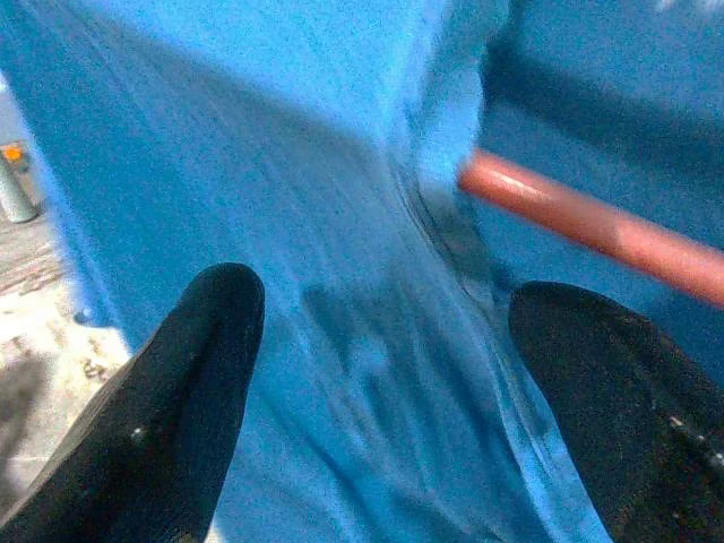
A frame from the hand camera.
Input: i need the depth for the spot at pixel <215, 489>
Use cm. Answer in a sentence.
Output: The spot at pixel <215, 489> is at a depth of 7.5 cm.
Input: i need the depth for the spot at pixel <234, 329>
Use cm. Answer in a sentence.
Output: The spot at pixel <234, 329> is at a depth of 7.8 cm.
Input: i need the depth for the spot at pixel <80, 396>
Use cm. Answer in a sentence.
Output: The spot at pixel <80, 396> is at a depth of 92.9 cm.
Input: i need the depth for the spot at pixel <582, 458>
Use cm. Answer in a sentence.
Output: The spot at pixel <582, 458> is at a depth of 7.8 cm.
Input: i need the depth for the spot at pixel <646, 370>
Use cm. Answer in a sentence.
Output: The spot at pixel <646, 370> is at a depth of 6.4 cm.
